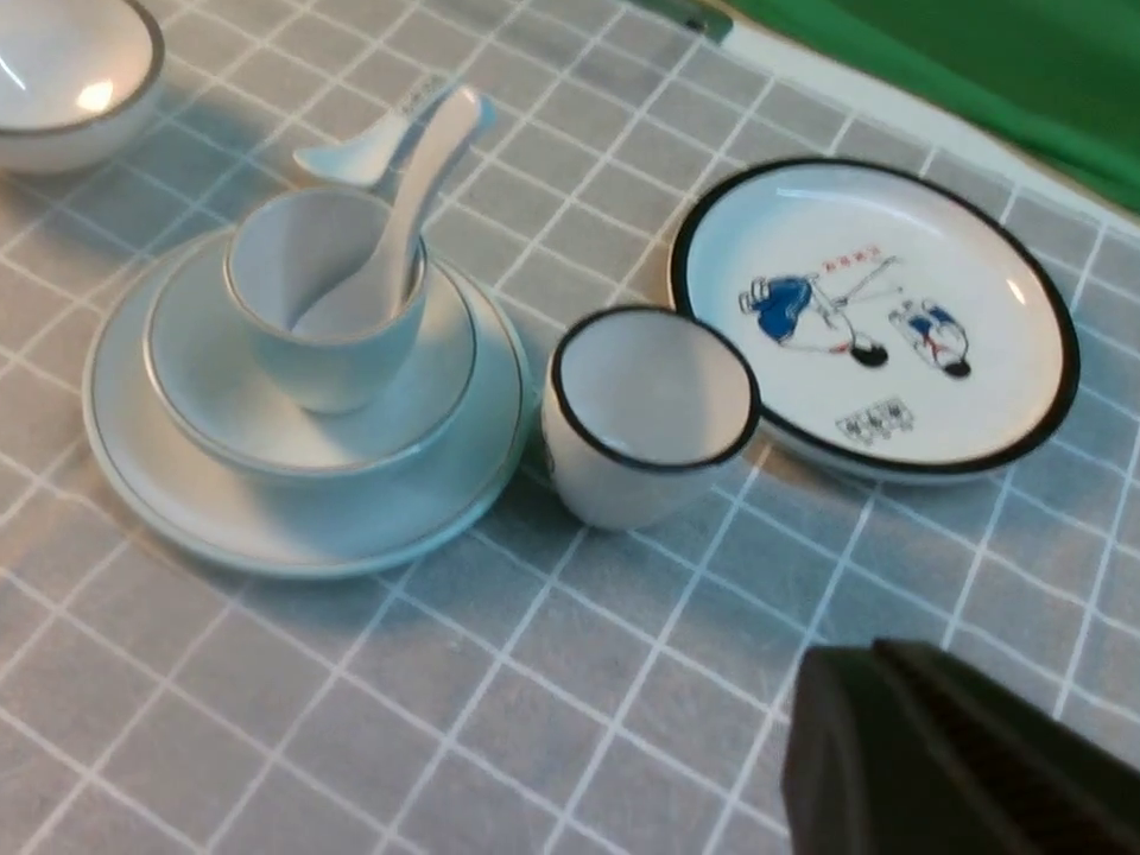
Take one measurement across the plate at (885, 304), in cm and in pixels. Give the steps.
Actual size ≈ 18.5 cm
Opposite edges: (765, 164), (996, 468)
Apparent size = √((996 - 765)² + (468 - 164)²) = 382 px
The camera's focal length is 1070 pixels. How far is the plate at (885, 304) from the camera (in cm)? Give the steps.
Distance = focal length × actual size / apparent size = 1070 × 18.5 / 382 = 51.8 cm
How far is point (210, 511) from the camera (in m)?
0.411
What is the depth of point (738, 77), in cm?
60.2
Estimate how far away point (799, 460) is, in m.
0.475
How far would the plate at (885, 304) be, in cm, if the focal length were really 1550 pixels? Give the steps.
Distance = focal length × actual size / apparent size = 1550 × 18.5 / 382 = 75.1 cm
